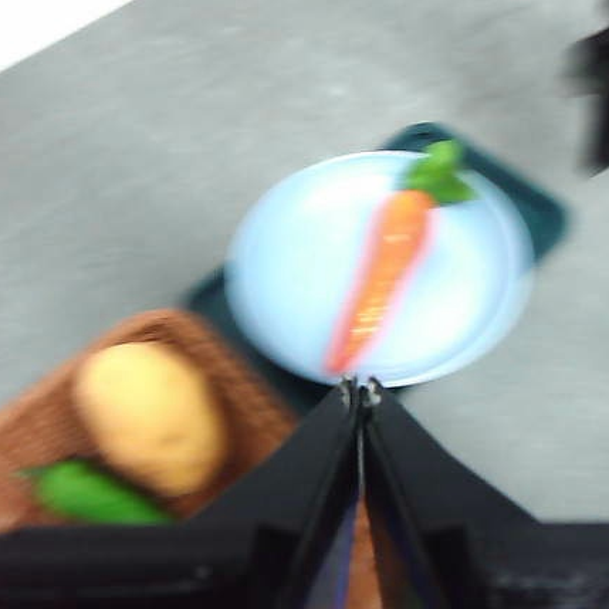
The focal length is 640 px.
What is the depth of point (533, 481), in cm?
38.3
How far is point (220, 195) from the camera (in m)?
0.536
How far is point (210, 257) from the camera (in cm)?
49.9
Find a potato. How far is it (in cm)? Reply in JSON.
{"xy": [148, 409], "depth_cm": 35.0}
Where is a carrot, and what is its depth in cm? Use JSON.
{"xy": [401, 226], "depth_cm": 47.6}
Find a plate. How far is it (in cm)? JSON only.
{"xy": [297, 250], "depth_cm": 49.1}
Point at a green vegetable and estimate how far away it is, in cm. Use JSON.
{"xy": [73, 489], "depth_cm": 36.0}
